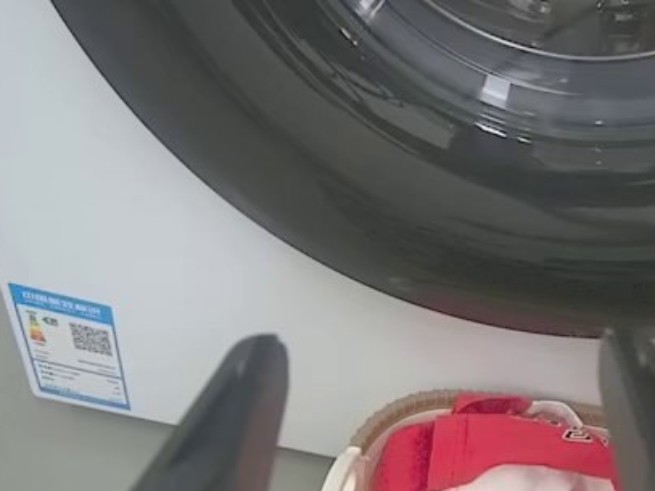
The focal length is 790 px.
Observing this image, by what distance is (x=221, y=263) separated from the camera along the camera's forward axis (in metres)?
0.457

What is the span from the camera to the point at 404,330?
17.74 inches

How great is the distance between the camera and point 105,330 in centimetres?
52.0

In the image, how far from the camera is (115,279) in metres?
0.487

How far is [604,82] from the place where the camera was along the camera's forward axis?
37.1cm

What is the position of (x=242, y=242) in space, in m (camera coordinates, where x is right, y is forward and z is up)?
(-0.045, 0.442, 0.002)

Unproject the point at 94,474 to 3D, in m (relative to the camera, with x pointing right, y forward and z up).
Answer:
(-0.155, 0.547, -0.155)

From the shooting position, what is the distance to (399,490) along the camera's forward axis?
43.1 centimetres

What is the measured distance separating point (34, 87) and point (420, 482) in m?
0.291

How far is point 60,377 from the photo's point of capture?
56.3 cm

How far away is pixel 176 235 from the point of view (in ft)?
1.492

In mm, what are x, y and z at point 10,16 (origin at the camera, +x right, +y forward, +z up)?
(-147, 394, 108)

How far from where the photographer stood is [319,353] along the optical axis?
0.481 m

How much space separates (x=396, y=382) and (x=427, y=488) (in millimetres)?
73
